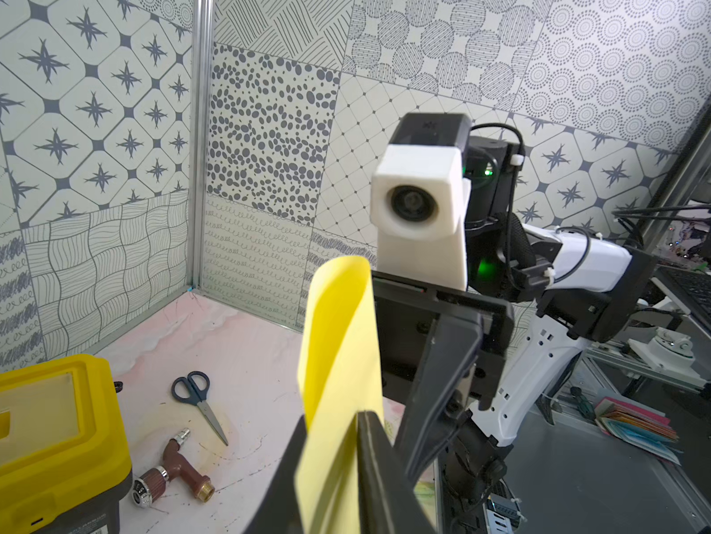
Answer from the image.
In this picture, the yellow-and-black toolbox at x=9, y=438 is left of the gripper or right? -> Left, that's it.
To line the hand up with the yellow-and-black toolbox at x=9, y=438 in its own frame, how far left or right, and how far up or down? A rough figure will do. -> It's 33 cm to the left and 19 cm down.
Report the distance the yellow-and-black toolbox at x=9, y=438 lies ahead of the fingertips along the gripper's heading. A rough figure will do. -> 13 cm ahead.
